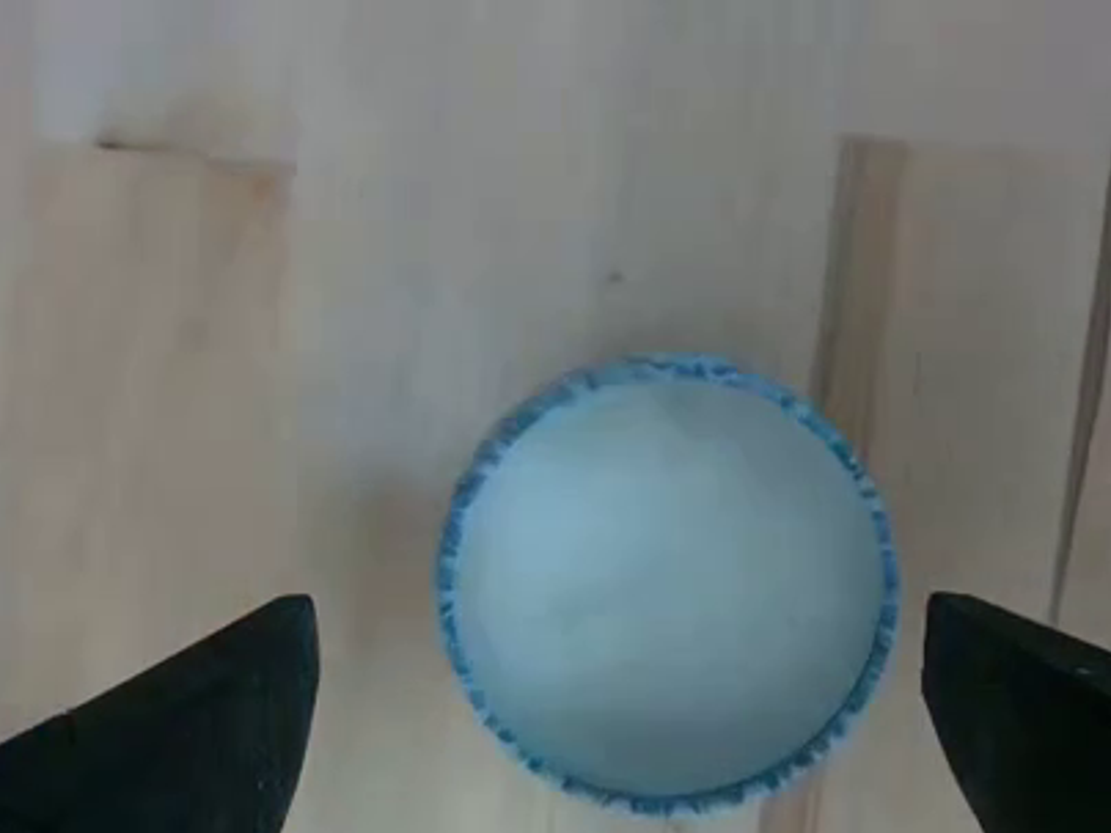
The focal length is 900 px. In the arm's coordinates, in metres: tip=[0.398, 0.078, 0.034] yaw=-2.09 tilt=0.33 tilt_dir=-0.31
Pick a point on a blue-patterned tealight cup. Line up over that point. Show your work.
Blue-patterned tealight cup: pixel (666, 578)
Spot straight below the gripper: (641, 632)
Gap right in the picture ≈ 0.003 m
Gap up in the picture ≈ 0.007 m
Picture right, in the arm's axes = (cos(yaw), sin(yaw)) = (cos(-2.09), sin(-2.09)) = (-0.496, -0.868)
Picture up, in the arm's axes = (-sin(yaw), cos(yaw)) = (0.868, -0.496)
Move = gap right × picture right + gap up × picture up = 0.003 × (-0.496, -0.868) + 0.007 × (0.868, -0.496) = (0.005, -0.006) m
Goal = tip + move = (0.398, 0.078) + (0.005, -0.006) = (0.403, 0.072) m
Distance to move = √(0.005² + (-0.006)²) = 0.008 m
Already lined up (within 0.02 m)? 0.008 < 0.02, so yes
